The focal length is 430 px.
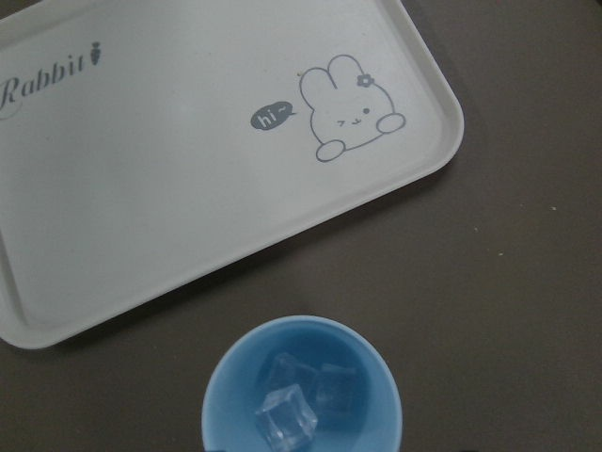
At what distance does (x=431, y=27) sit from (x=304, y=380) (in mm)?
233

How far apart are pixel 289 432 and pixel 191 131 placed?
0.617 ft

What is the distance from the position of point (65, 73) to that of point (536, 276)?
1.068ft

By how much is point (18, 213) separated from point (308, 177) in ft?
0.611

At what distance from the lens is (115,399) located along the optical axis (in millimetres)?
251

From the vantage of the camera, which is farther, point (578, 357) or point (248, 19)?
point (248, 19)

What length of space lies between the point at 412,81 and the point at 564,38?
10.1 cm

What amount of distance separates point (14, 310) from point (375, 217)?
0.225 m

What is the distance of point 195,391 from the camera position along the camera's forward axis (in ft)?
0.816

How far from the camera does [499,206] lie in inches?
10.13

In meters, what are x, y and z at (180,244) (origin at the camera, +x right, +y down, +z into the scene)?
(-0.074, 0.012, 0.265)

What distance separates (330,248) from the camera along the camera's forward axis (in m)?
0.259

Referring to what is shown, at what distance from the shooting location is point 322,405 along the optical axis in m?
0.233

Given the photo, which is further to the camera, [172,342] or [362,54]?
[362,54]

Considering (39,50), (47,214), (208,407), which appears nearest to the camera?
(208,407)

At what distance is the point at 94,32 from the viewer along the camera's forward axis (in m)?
0.299

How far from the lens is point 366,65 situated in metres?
0.280

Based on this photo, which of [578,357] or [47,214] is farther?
[47,214]

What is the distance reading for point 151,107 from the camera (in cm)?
28.5

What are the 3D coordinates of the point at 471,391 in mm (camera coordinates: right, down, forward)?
(93, 91, 239)

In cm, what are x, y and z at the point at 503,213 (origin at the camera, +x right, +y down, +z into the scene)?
(11.9, -0.7, 25.6)

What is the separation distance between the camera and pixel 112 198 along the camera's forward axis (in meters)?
0.274

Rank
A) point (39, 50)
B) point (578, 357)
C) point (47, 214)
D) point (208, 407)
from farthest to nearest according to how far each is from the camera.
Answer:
point (39, 50) > point (47, 214) > point (578, 357) > point (208, 407)
